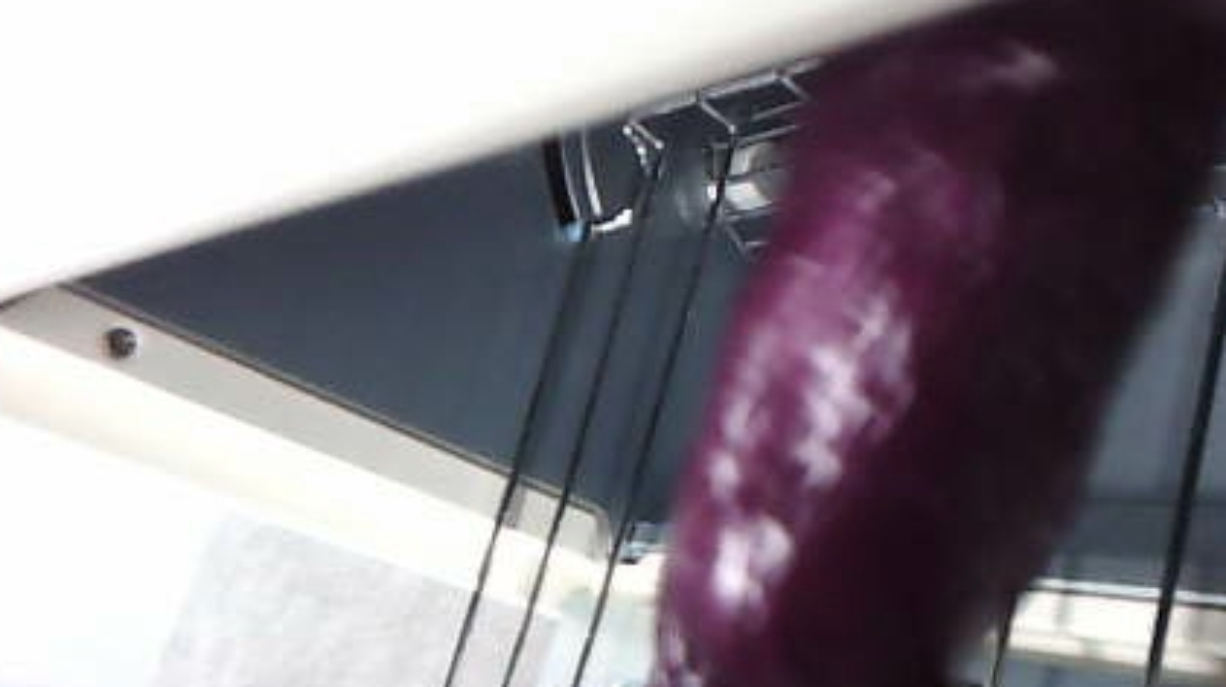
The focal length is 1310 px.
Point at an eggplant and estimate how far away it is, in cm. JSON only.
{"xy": [997, 167], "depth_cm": 8.7}
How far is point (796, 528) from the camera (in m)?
0.099
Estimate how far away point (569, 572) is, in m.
0.300
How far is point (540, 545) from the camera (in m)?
0.299
